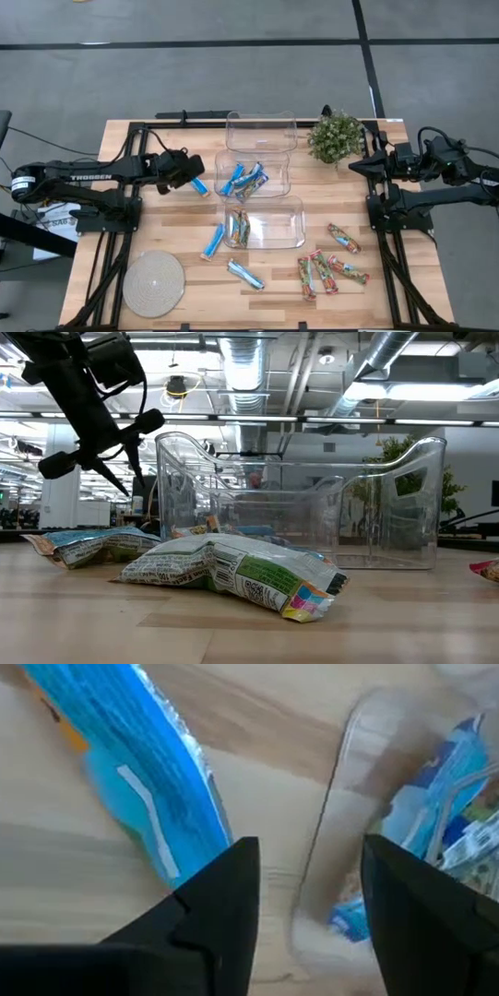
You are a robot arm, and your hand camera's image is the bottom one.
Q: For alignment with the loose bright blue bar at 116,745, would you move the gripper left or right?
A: left
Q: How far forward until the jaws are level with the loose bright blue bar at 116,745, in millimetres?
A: 40
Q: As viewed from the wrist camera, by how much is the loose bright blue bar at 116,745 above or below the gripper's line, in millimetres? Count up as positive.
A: 16
